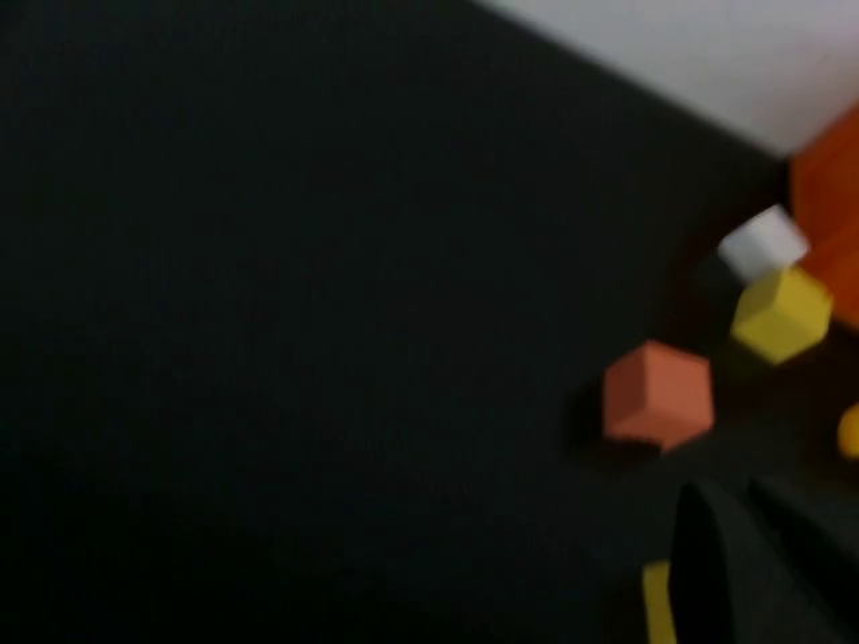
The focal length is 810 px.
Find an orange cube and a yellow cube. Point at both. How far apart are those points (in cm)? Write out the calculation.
Orange cube: pixel (658, 396), depth ≈ 38.1 cm
Yellow cube: pixel (785, 309), depth ≈ 45.2 cm
Gap across the image ≈ 10.0 cm
Depth gap = 45.2 - 38.1 = 7.1 cm
Straight-line distance = √(gap across the image² + depth gap²) = √(10.0² + 7.1²) = 12.3 cm
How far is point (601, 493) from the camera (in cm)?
38.9
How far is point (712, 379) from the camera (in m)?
0.46
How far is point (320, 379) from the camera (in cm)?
35.8
